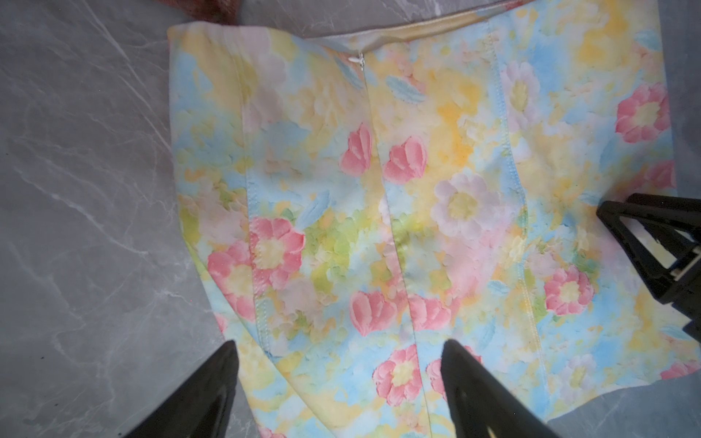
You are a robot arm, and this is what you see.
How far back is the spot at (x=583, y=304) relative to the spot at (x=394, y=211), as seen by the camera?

about 4.9 centimetres

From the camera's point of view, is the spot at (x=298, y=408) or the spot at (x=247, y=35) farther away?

the spot at (x=298, y=408)

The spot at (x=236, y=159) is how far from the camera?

about 16.0 centimetres

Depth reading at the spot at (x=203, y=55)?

about 15.3 centimetres

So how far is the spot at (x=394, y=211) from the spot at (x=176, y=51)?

about 17.4 centimetres

